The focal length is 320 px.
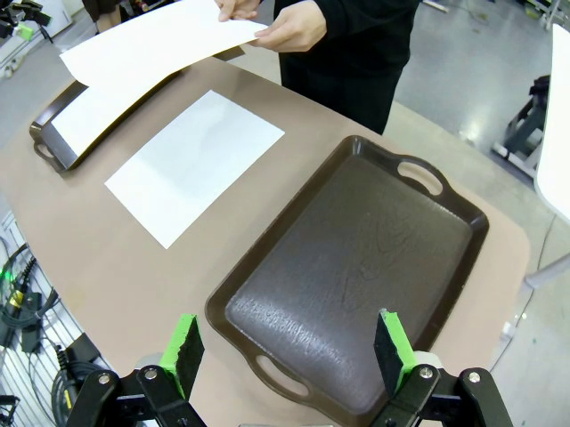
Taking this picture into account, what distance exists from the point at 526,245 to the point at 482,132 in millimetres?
1353

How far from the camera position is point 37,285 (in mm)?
538

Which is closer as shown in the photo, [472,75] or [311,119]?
[311,119]

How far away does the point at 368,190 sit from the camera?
462mm

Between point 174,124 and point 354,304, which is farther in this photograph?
point 174,124

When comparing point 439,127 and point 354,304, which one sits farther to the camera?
point 439,127

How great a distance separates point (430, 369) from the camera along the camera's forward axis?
0.288 feet

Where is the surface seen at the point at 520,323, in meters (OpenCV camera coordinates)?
(1.006, 0.413, 1.031)

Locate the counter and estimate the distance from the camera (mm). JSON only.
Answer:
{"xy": [133, 268], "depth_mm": 441}

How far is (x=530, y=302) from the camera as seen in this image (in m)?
1.054

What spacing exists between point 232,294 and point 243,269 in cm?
3.7

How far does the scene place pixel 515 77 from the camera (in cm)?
155.9

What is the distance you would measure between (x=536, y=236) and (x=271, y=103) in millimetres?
1403

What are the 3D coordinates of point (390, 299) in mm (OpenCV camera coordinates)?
(147, 99, 400)

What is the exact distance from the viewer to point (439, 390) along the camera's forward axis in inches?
3.27

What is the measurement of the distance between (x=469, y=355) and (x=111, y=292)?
512mm

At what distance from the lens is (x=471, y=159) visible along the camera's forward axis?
1393mm

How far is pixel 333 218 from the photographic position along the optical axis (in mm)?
450
